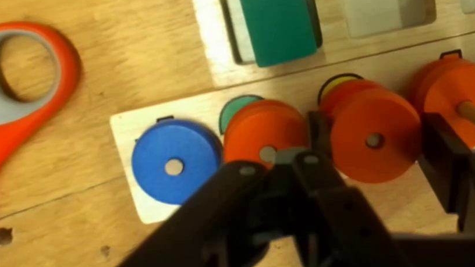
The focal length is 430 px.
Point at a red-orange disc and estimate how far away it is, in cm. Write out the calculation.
Position in the image: (378, 114)
Opposite edges: (375, 88), (375, 182)
Apparent span = 182 - 88 = 94 px
Physical span ≈ 3.6 cm
Distance = focal length * physical span / apparent span = 430 * 3.6 / 94 = 16.5 cm
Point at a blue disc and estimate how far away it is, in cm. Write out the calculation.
Position in the image: (178, 140)
Opposite edges: (142, 189), (204, 127)
Apparent span = sqrt((204 - 142)^2 + (189 - 127)^2) = 88 px
Physical span ≈ 3.7 cm
Distance = focal length * physical span / apparent span = 430 * 3.7 / 88 = 18.1 cm
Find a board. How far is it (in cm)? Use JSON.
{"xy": [390, 67], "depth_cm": 19.0}
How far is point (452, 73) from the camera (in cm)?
17.2
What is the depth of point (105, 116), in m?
0.20
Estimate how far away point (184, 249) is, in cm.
8.9
